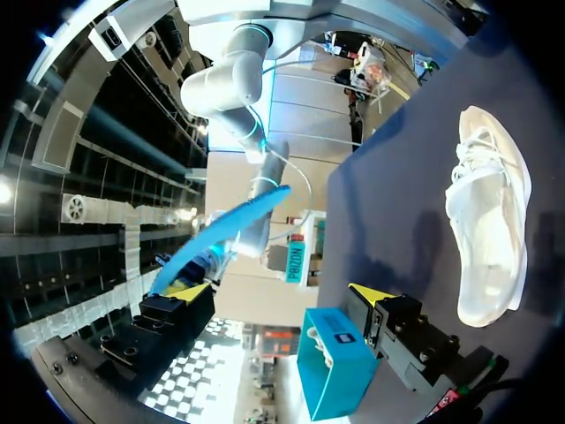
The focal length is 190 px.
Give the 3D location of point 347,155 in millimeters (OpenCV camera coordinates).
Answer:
(867, -800, 2238)

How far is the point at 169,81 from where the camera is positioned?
380.5 cm

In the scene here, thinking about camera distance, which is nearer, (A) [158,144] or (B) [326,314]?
(B) [326,314]

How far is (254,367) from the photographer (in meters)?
4.976

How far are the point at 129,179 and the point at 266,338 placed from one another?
5.298 m

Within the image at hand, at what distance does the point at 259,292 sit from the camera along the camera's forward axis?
2439mm

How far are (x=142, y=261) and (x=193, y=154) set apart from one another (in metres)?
4.370

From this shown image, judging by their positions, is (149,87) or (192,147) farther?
(192,147)

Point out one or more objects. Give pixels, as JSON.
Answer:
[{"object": "insole", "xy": [222, 233]}, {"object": "shoe", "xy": [490, 222]}]

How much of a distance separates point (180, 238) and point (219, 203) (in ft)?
17.449

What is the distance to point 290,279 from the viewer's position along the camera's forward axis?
1.775 metres

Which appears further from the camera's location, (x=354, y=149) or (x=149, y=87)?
(x=149, y=87)

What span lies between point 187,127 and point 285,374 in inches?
359.83

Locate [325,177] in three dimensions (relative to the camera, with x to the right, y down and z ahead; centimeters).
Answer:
(54.4, -48.1, 220.9)

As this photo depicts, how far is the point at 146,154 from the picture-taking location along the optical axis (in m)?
4.086

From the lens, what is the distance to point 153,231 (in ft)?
15.940

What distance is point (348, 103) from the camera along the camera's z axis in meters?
2.248

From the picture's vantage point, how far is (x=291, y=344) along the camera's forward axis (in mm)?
3597
